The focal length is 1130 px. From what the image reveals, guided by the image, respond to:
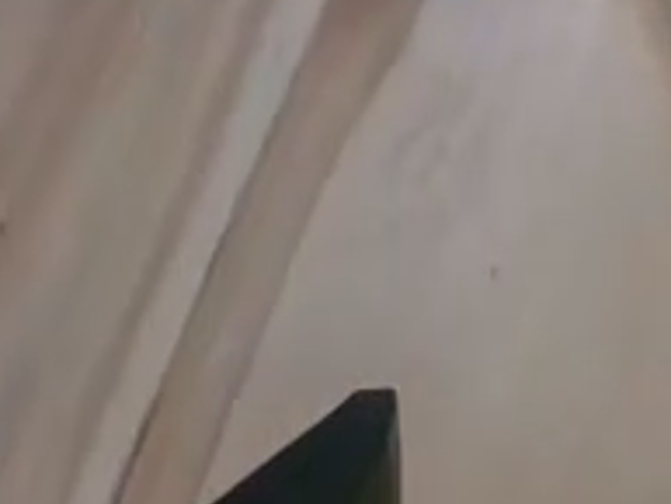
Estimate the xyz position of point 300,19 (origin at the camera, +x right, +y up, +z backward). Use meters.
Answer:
(-0.005, 0.039, -0.193)

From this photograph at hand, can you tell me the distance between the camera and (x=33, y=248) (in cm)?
18.7

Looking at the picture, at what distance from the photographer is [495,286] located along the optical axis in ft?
0.610

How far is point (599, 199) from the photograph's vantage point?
188mm

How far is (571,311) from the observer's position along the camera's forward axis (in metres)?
0.185

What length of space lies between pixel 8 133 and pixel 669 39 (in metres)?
0.112

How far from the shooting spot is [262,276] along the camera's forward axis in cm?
18.7

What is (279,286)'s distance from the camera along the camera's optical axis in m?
0.186

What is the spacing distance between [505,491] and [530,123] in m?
0.062

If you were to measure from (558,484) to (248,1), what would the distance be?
9.6 centimetres

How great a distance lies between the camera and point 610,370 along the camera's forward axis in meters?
0.184

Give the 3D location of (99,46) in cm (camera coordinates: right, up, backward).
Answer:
(-3.8, 3.4, -19.2)

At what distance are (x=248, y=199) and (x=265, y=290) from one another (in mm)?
15

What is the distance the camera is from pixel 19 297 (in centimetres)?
18.6

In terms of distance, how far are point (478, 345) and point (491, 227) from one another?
0.78 inches

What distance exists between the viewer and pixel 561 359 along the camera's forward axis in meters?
0.184

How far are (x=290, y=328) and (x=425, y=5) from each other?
6.0 centimetres

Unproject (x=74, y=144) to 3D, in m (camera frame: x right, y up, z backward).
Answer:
(-0.042, 0.018, -0.190)
